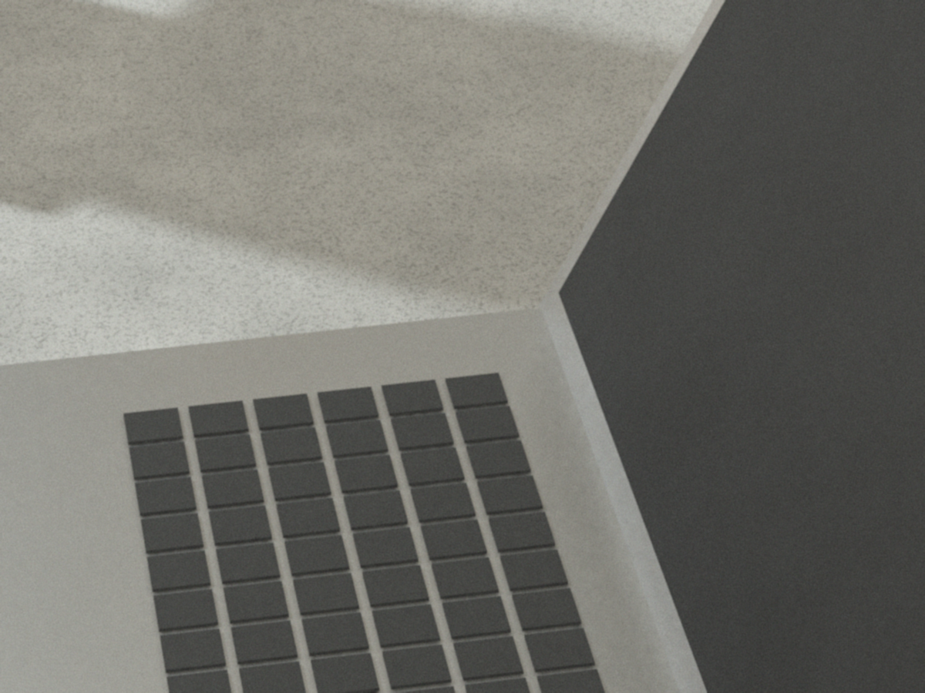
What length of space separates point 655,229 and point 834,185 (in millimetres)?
105

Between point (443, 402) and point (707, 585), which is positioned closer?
point (707, 585)

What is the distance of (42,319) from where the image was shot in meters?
1.179

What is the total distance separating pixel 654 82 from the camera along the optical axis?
130.6 centimetres

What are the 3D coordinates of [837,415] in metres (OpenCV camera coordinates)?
(0.094, 0.017, 0.952)

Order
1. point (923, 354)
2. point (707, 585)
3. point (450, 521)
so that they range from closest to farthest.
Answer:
point (923, 354) → point (707, 585) → point (450, 521)

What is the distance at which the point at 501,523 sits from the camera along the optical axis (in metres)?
1.051

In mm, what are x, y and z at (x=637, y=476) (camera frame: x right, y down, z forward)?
(48, 36, 1049)

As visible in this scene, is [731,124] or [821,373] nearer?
[821,373]

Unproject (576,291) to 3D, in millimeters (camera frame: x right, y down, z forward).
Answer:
(34, -16, 1131)

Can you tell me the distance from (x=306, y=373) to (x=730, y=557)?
7.47 inches

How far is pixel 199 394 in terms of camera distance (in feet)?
3.659

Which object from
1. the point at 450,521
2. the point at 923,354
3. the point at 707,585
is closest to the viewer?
the point at 923,354

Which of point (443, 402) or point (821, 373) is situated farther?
point (443, 402)

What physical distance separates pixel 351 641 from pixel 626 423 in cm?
11.3

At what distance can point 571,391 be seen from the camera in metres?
1.111

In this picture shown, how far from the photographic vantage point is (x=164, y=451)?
1087 mm

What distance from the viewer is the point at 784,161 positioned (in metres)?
1.030

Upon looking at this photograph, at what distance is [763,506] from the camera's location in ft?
3.192

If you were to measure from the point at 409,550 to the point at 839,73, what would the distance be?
175mm

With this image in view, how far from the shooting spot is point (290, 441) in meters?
1.090

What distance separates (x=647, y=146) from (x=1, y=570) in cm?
23.1

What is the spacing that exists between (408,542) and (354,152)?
255mm
